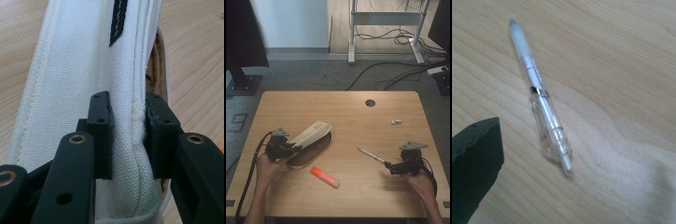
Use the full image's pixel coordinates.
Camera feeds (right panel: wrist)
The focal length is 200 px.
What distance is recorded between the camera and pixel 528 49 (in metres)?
0.166

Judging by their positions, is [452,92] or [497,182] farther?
[452,92]

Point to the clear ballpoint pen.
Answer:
(540, 98)

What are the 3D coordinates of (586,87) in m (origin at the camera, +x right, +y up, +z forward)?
(0.017, 0.019, 0.152)

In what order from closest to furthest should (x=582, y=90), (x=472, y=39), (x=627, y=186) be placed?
(x=627, y=186) < (x=582, y=90) < (x=472, y=39)

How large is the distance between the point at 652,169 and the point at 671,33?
121 mm

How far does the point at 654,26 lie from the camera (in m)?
0.173

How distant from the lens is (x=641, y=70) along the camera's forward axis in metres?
0.153

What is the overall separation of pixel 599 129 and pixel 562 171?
0.036 meters

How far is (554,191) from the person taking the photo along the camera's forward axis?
0.121 metres

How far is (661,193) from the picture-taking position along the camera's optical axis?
0.369 feet

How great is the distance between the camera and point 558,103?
14.8 cm

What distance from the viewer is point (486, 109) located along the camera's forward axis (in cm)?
15.3

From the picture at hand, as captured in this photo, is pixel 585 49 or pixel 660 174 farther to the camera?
pixel 585 49

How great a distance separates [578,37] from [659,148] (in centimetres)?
11.3

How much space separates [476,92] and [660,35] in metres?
0.158

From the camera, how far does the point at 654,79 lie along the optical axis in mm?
148

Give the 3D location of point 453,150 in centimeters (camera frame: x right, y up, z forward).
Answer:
(-3.3, -1.2, 6.4)
